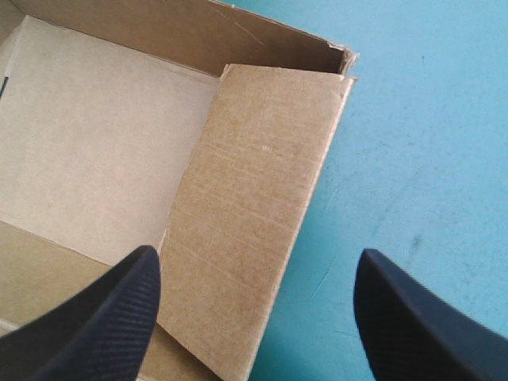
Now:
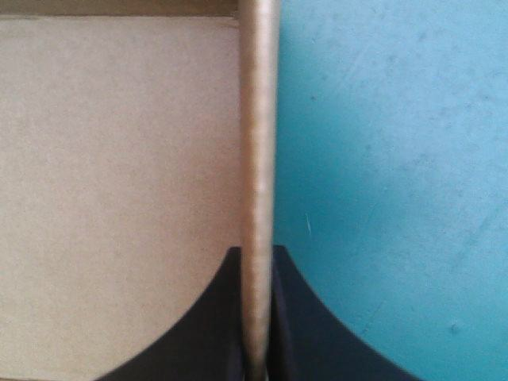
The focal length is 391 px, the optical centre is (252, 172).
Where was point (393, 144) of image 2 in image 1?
[340, 165]
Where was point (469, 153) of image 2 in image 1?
[377, 171]
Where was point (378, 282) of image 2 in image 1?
[333, 242]
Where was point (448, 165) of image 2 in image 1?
[368, 177]
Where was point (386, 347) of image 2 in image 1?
[338, 281]
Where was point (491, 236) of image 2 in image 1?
[391, 215]
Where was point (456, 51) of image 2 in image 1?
[369, 122]
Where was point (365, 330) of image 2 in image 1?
[326, 271]
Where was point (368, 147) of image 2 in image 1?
[328, 166]
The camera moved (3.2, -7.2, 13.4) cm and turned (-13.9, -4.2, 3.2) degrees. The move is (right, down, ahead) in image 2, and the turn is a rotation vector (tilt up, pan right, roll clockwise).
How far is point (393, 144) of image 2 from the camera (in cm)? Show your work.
Match in image 1: (340, 165)
Lens distortion: small
With the camera's turn undone = (340, 165) rotated by (13.9, 4.2, -3.2) degrees = (371, 61)
Disparity in y = 61 - 144 = -83 px
Pixels from centre = 61 - 172 = -111 px
Depth = (focal length * move down - pixels from centre * move ahead) / disparity = (391 * (-7.2) - (-111) * 13.4) / (-83) = (-2815.2 - (-1487.4)) / (-83) = -1327.8 / (-83) = 16.0 cm
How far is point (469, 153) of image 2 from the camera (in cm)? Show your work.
Match in image 1: (377, 171)
Lens distortion: small
With the camera's turn undone = (377, 171) rotated by (13.9, 4.2, -3.2) degrees = (411, 64)
Disparity in y = 64 - 153 = -89 px
Pixels from centre = 64 - 172 = -108 px
Depth = (focal length * move down - pixels from centre * move ahead) / disparity = (391 * (-7.2) - (-108) * 13.4) / (-89) = (-2815.2 - (-1447.2)) / (-89) = -1368 / (-89) = 15.4 cm
